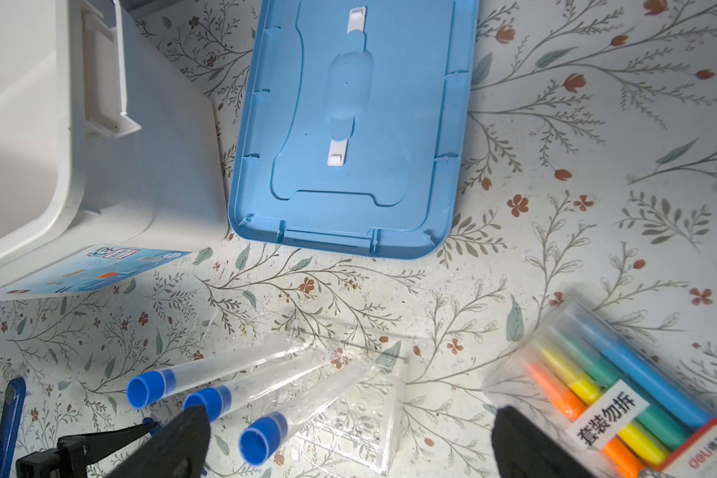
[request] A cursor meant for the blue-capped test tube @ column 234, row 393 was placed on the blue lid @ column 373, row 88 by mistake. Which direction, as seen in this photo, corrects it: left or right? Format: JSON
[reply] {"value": "left"}
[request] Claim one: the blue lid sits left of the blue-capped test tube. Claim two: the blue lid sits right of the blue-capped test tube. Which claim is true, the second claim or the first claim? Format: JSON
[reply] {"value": "the second claim"}
